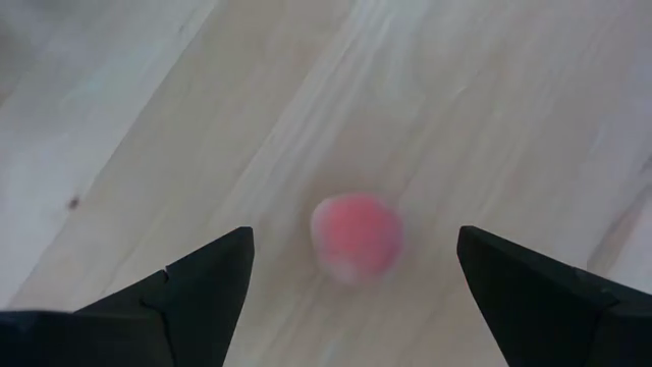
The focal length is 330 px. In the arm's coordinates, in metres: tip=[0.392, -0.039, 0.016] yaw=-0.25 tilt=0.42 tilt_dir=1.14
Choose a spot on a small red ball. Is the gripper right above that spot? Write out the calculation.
Small red ball: pixel (357, 225)
Going straight down, the gripper lands at: (358, 244)
Gap right in the picture ≈ -0.001 m
Gap up in the picture ≈ 0.006 m
Picture right, in the arm's axes = (cos(yaw), sin(yaw)) = (cos(-0.25), sin(-0.25)) = (0.969, -0.247)
Picture up, in the arm's axes = (-sin(yaw), cos(yaw)) = (0.247, 0.969)
Move = gap right · picture right + gap up · picture up = -0.001 · (0.969, -0.247) + 0.006 · (0.247, 0.969) = (0.001, 0.006) m
Goal = tip + move = (0.392, -0.039) + (0.001, 0.006) = (0.393, -0.033) m
Distance to move = √(0.001² + 0.006²) = 0.006 m
Lined up (within 0.02 m)? 0.006 < 0.02, so yes
